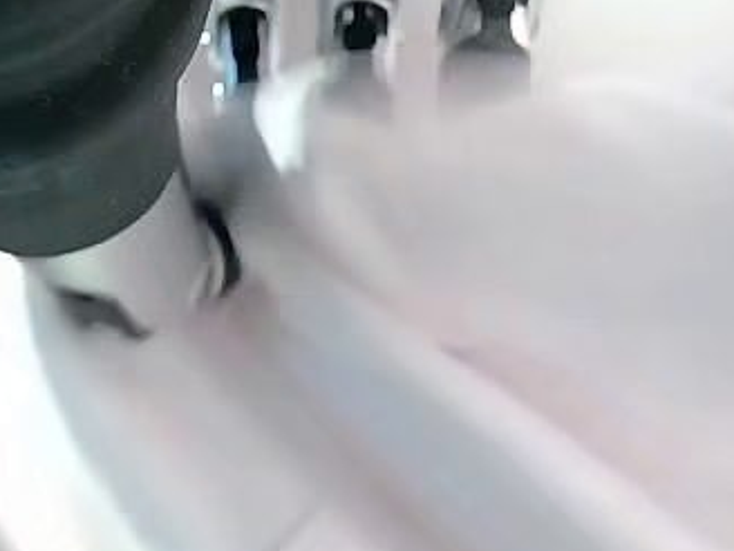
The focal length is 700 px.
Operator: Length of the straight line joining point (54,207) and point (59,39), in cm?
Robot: Close to 4.3cm.
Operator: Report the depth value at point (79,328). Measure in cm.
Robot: Its depth is about 13.6cm.
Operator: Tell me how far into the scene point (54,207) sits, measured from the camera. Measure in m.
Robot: 0.099m.
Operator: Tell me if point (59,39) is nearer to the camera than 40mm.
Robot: No
